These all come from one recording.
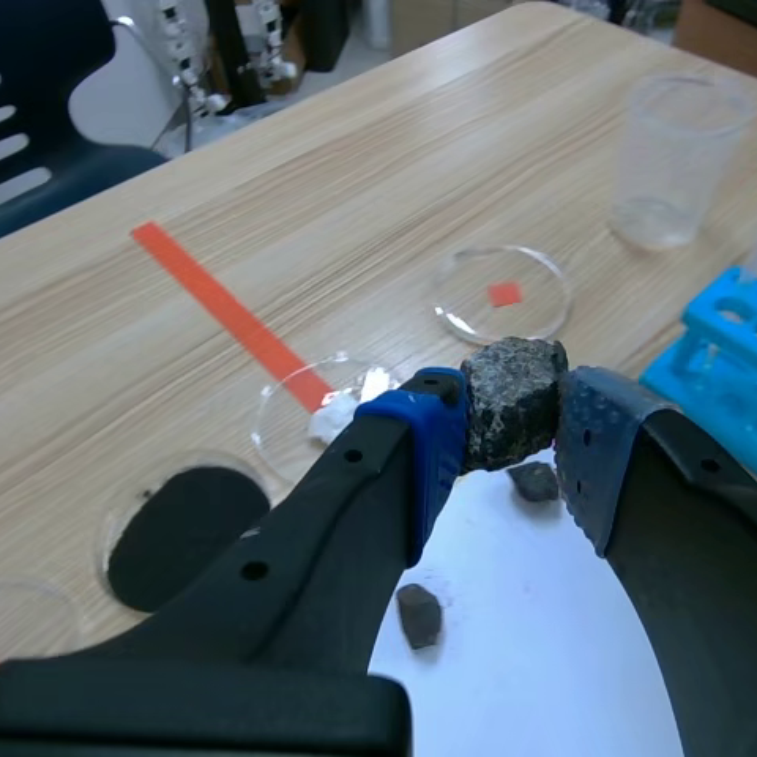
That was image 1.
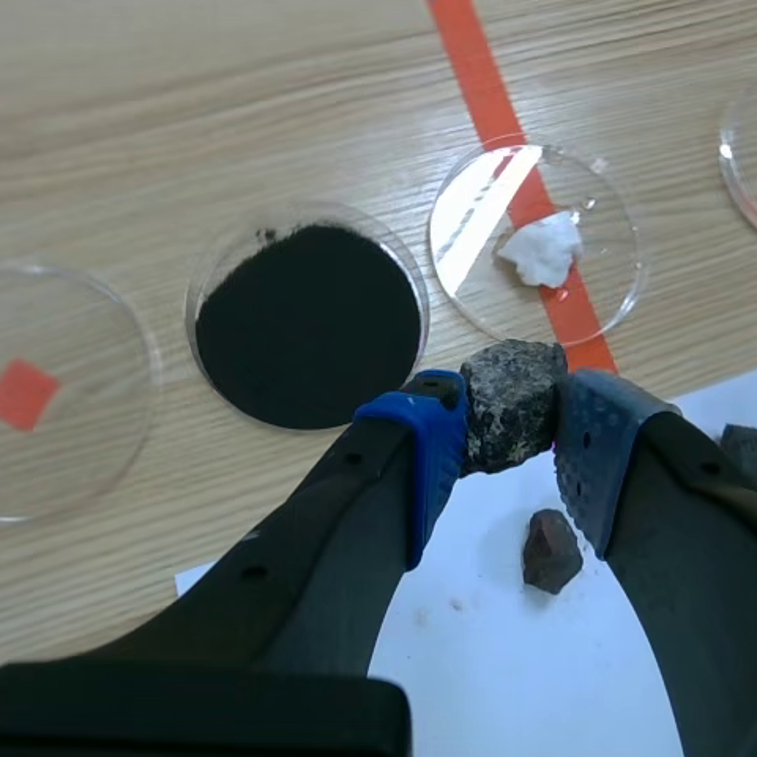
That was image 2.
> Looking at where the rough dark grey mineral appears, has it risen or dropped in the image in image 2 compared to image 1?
Dropped.
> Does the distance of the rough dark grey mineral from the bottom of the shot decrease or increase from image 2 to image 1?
Increase.
